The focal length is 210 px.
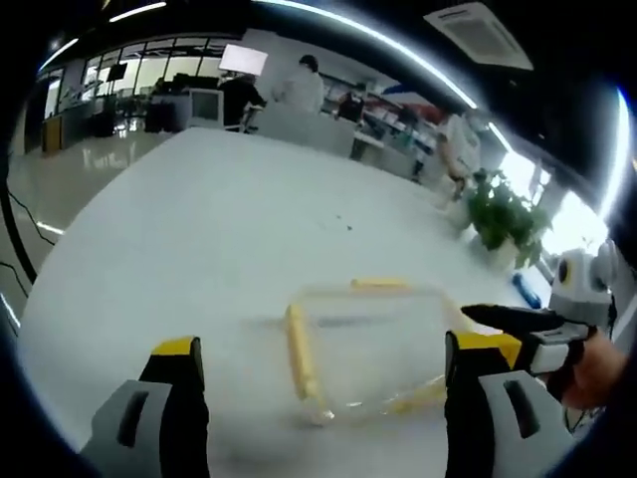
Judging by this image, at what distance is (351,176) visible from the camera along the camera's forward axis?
2.281 feet

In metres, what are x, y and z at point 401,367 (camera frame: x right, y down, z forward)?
(0.085, 0.140, 0.190)

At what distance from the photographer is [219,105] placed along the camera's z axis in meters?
1.186

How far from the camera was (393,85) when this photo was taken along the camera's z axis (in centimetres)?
321.0

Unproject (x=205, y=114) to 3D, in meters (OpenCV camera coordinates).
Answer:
(-0.925, -0.980, 1.238)

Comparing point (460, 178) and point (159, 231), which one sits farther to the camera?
point (460, 178)

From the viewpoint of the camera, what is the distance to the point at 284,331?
0.627 ft

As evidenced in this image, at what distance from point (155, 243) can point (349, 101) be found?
3431 millimetres

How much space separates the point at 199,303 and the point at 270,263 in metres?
0.104

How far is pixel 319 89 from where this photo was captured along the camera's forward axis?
4.890 feet

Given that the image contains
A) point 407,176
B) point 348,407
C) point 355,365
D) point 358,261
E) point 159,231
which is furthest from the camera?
point 407,176

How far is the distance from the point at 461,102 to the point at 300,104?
3829 mm

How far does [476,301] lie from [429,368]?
24.8 cm

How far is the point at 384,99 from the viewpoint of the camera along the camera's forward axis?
3.307 m

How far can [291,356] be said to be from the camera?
172 millimetres

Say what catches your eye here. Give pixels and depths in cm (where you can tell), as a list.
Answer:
- white tabletop [199,229]: 25.6 cm
- potted plant [503,214]: 47.2 cm
- clear plastic food container [373,344]

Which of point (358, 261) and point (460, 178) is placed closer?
point (358, 261)

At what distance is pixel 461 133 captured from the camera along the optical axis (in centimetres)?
107.3
